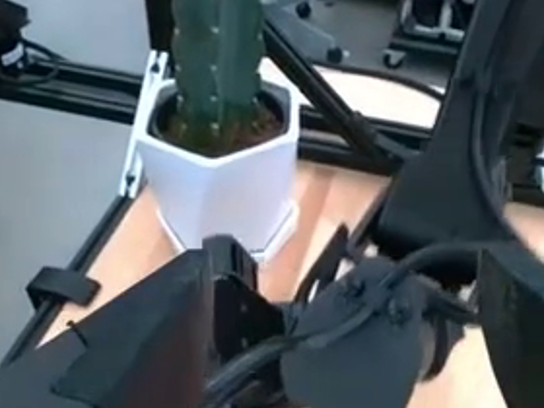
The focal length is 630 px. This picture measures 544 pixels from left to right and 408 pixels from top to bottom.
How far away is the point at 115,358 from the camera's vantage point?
67 millimetres

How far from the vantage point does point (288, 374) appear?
29.5 centimetres

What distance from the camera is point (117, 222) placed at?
0.618 meters

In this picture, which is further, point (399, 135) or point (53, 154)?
point (53, 154)

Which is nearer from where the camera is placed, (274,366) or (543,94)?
(274,366)

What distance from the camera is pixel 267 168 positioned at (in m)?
0.493

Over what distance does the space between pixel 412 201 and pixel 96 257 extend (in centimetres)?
34.0

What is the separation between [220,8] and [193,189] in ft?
0.474

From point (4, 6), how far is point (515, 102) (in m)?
0.585

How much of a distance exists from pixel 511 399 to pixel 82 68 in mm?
754

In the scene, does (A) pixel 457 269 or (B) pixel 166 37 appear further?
(B) pixel 166 37

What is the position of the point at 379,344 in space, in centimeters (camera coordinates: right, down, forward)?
(4.8, 6.2, 28.3)

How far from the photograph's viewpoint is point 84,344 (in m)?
0.070

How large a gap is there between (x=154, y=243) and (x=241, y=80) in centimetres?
19.9

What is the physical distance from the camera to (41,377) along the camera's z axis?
63mm

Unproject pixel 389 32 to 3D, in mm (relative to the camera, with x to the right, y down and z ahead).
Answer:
(459, -673, 2409)

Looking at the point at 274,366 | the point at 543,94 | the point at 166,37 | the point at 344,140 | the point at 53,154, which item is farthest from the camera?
the point at 53,154

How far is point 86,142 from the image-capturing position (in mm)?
1966

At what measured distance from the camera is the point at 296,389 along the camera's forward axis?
292mm

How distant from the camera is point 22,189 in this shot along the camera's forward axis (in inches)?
71.51

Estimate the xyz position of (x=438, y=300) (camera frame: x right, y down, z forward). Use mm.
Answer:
(85, 49, 322)

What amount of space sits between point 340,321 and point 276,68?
0.404 meters

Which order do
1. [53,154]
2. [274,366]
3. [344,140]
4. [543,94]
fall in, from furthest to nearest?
[53,154]
[344,140]
[543,94]
[274,366]
